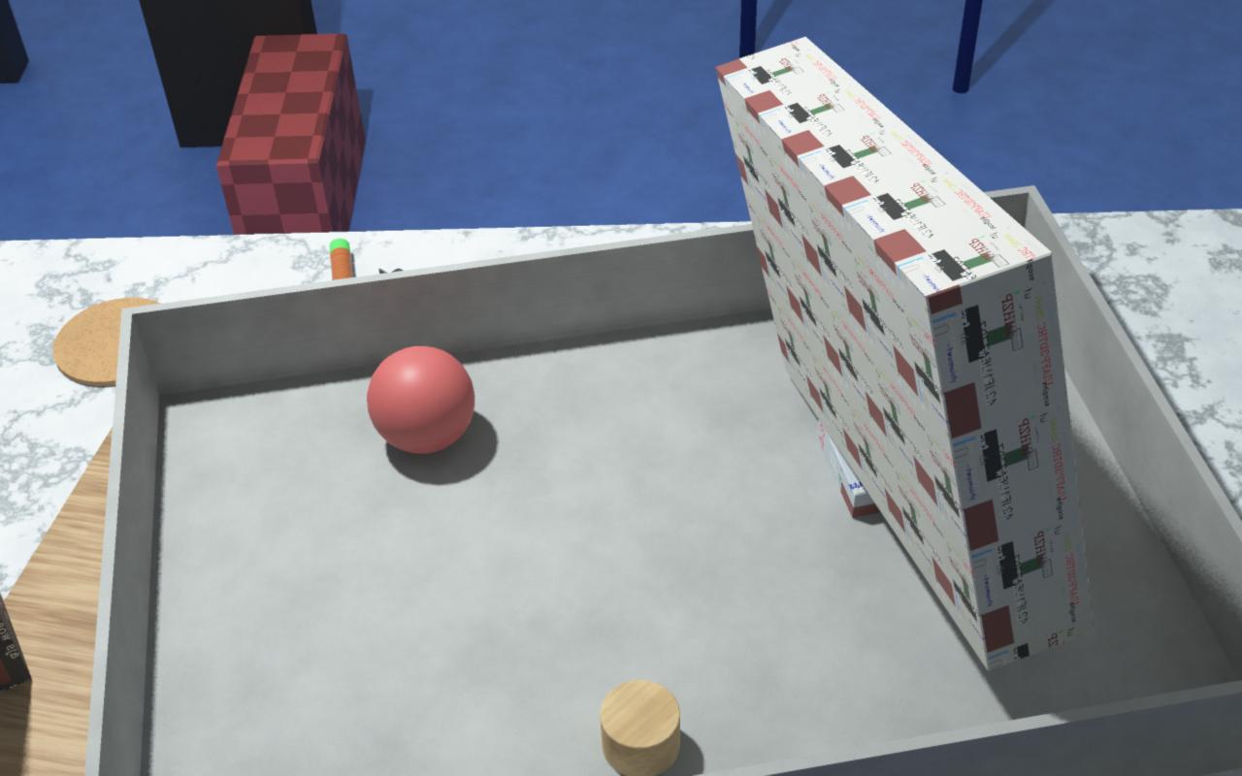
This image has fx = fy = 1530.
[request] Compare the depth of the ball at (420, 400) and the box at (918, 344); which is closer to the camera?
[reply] the box
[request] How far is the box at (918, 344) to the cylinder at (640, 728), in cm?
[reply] ~25.7 centimetres
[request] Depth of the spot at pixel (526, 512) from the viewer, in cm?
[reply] ~92.7 centimetres
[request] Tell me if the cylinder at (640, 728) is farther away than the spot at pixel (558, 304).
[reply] no
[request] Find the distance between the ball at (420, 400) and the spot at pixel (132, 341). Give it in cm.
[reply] ~18.8 centimetres
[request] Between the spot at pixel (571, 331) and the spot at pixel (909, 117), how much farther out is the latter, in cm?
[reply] ~156.3 centimetres
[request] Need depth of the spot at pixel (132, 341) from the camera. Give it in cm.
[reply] ~94.6 centimetres
